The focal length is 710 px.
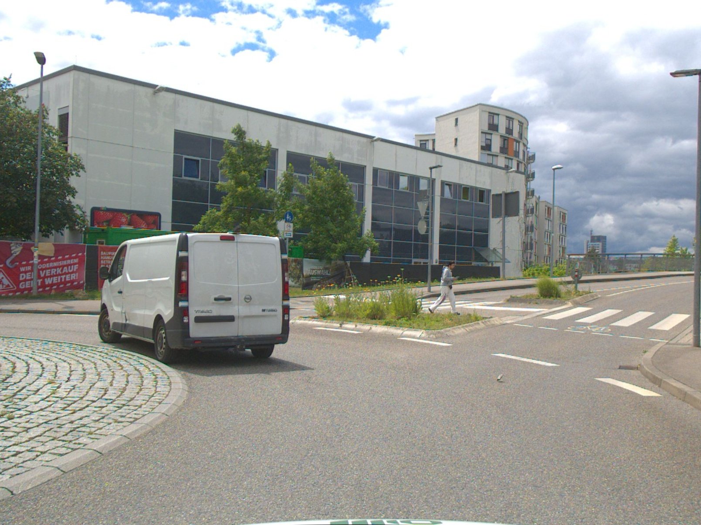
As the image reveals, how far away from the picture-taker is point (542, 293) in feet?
84.0

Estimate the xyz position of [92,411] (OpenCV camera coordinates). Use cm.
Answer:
(-251, 138, 689)

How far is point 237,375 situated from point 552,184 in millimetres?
34054

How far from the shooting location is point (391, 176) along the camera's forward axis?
51134mm

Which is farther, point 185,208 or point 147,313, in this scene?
point 185,208

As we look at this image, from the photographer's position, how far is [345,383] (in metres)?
9.23

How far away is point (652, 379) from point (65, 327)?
43.6 feet

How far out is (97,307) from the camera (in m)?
22.3

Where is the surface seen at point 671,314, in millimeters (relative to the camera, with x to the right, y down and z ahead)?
(9187, 1431, 20256)

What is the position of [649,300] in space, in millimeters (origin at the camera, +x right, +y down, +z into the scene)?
(10360, 1252, 24573)

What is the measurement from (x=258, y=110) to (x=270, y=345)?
33.0 metres

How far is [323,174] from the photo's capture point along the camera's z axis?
38746mm

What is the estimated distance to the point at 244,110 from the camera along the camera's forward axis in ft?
135

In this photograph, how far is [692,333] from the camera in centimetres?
1643

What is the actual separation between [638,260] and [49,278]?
122 ft

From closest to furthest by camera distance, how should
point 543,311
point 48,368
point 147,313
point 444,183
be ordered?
1. point 48,368
2. point 147,313
3. point 543,311
4. point 444,183

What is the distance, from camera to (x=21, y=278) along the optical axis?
26000mm

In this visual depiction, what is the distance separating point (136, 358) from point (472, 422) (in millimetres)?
6345

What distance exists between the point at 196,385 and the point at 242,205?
2360 cm

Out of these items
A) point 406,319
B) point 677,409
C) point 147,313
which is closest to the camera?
point 677,409

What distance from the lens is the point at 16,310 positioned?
68.1ft

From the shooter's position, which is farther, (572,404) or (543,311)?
(543,311)

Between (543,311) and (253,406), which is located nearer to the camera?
(253,406)
